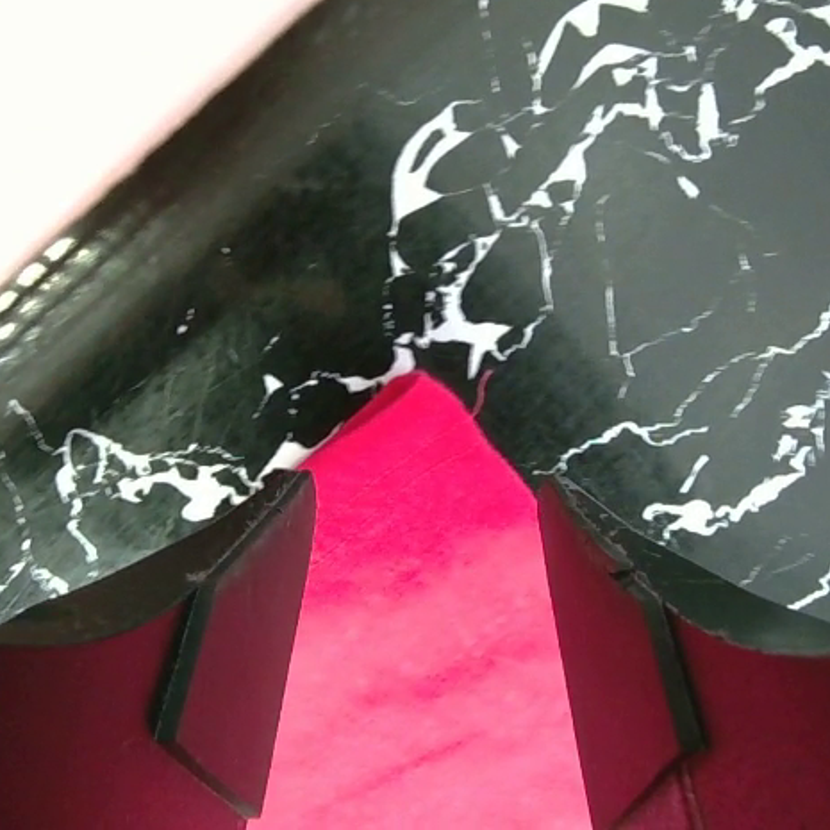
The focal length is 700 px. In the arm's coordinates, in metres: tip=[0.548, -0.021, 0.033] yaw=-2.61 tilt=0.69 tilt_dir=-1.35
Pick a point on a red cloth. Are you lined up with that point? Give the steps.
Red cloth: at (423, 718)
Where the gripper would land if lowered straight down: (405, 473)
Offset right in the image ≈ 0.005 m
Offset up in the image ≈ -0.068 m
Image right, in the arm's axes = (cos(yaw), sin(yaw)) = (cos(-2.61), sin(-2.61)) = (-0.862, -0.507)
Image up, in the arm's axes = (-sin(yaw), cos(yaw)) = (0.507, -0.862)
Move = offset right · image right + offset up · image up = 0.005 · (-0.862, -0.507) + (-0.068) · (0.507, -0.862) = (-0.039, 0.056) m
New position = tip + move = (0.548, -0.021) + (-0.039, 0.056) = (0.509, 0.035) m
Distance to move = √((-0.039)² + 0.056²) = 0.068 m
Lined up (within 0.02 m)? 0.068 ≥ 0.02, so no
